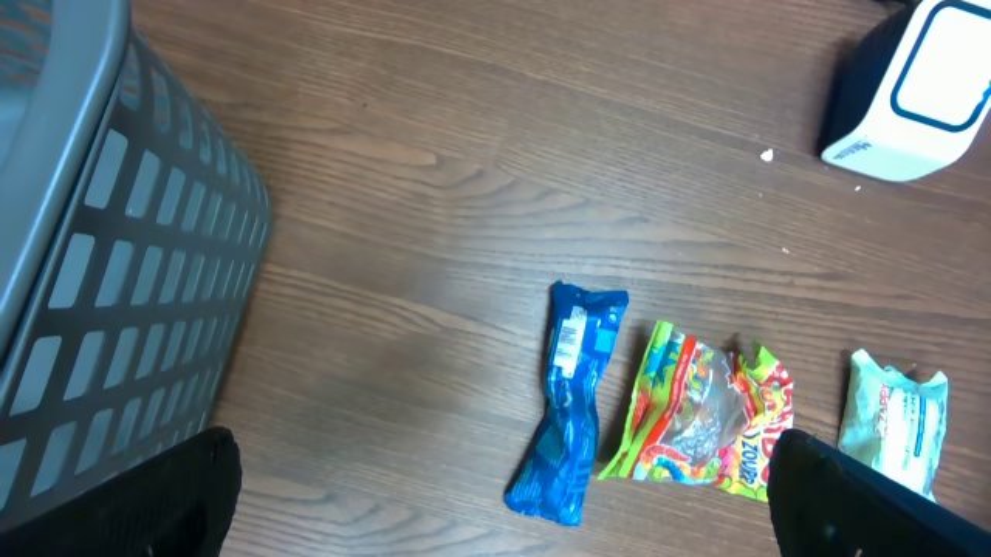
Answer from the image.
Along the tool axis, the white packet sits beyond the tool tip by twenty-three centimetres.
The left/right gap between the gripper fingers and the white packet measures thirty-one centimetres to the right.
